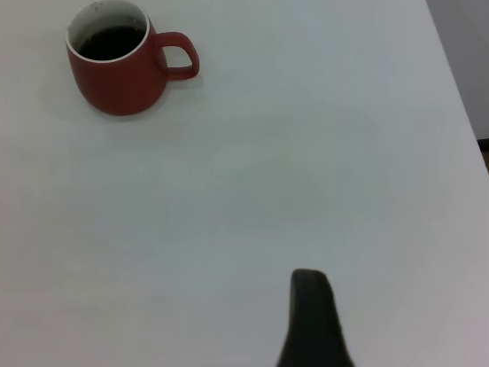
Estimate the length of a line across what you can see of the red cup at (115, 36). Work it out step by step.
Actual span: about 11.1 cm
Edge pixels: (92, 3), (158, 99)
Span in pixels = sqrt((158 - 92)^2 + (99 - 3)^2) = 116 px
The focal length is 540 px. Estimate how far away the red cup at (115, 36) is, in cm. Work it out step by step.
Depth = focal length * actual span / span in pixels = 540 * 11.1 / 116 = 51.7 cm
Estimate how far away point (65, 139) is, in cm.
54.4
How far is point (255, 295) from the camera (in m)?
0.466
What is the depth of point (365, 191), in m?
0.510
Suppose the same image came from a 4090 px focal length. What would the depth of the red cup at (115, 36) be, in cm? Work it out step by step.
Depth = focal length * actual span / span in pixels = 4090 * 11.1 / 116 = 391.4 cm
